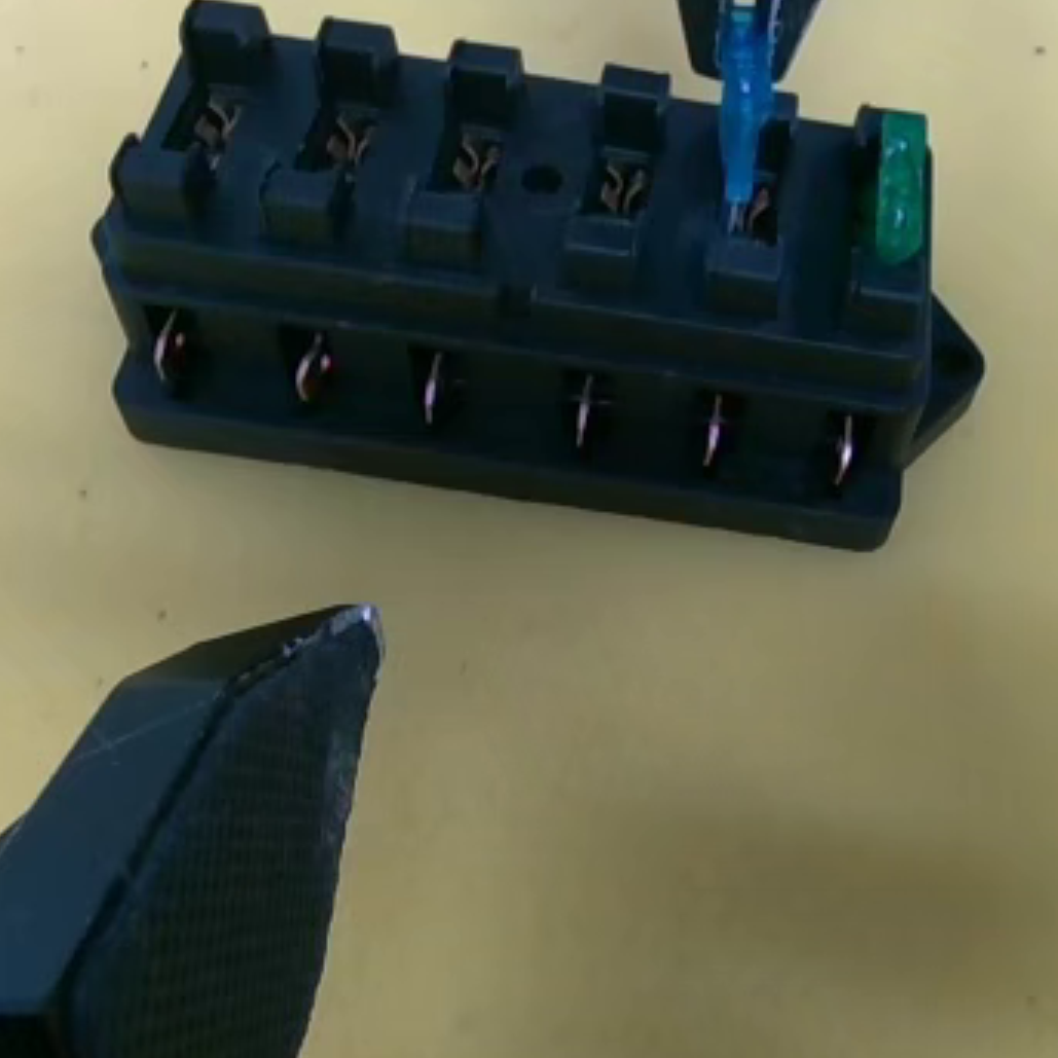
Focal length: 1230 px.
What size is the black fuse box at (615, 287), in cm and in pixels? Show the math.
True size ≈ 9.9 cm
Edge pixels: (107, 210), (970, 341)
Apparent size = sqrt((970 - 107)^2 + (341 - 210)^2) = 873 px
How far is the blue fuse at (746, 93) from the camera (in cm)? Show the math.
True size ≈ 2.0 cm
Edge pixels: (746, 7), (746, 205)
Apparent size = 205 - 7 = 198 px
Distance = focal length * true size / apparent size = 1230 * 2.0 / 198 = 12.4 cm
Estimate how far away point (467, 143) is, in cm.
13.8
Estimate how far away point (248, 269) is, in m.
0.127
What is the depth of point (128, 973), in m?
0.061
